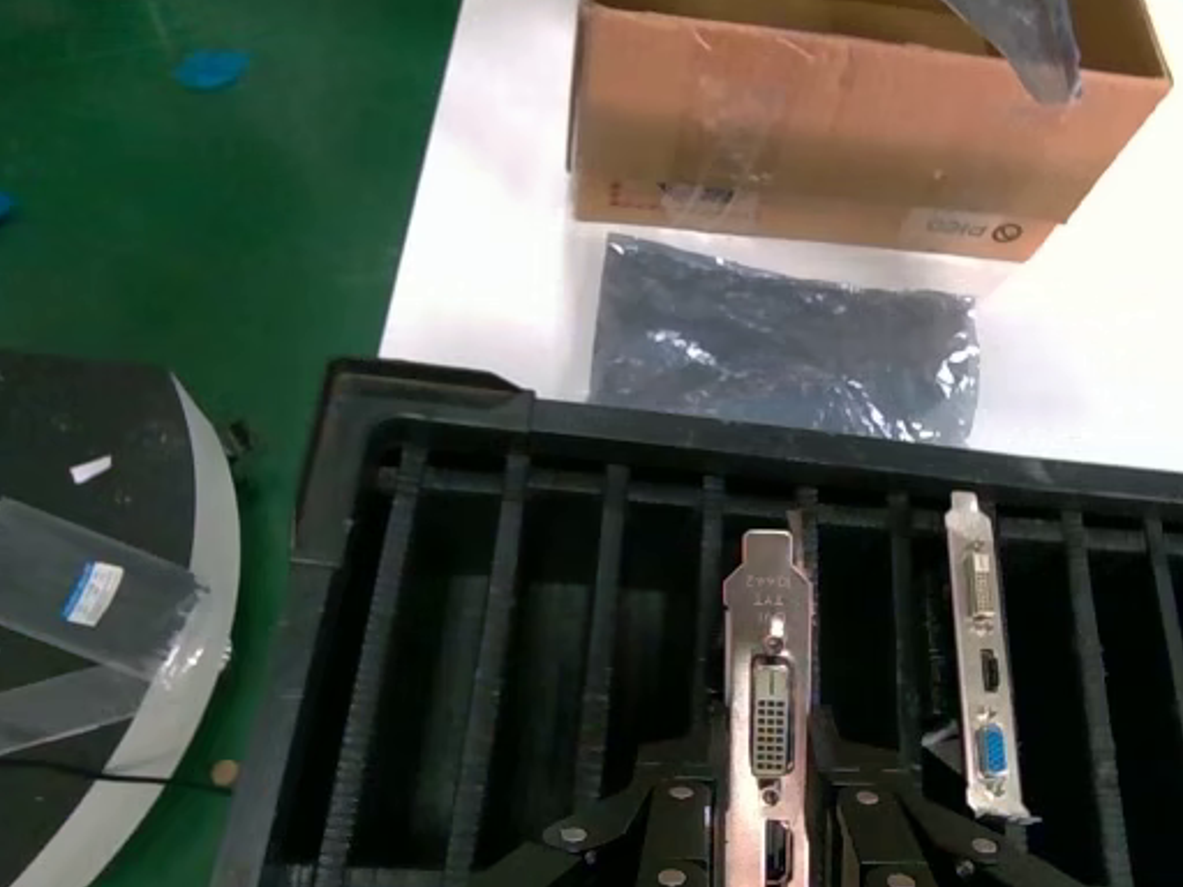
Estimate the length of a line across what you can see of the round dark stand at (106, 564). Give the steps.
True size ≈ 46.4 cm
Edges: (106, 361), (106, 865)
Apparent size = 865 − 361 = 504 px
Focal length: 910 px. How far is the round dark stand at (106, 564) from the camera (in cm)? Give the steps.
Depth = focal length × true size ÷ apparent size = 910 × 46.4 ÷ 504 = 83.8 cm
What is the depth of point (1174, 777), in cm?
35.8
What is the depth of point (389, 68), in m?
1.458
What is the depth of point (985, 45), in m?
0.699
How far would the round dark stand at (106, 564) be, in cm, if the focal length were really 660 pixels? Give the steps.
Depth = focal length × true size ÷ apparent size = 660 × 46.4 ÷ 504 = 60.8 cm
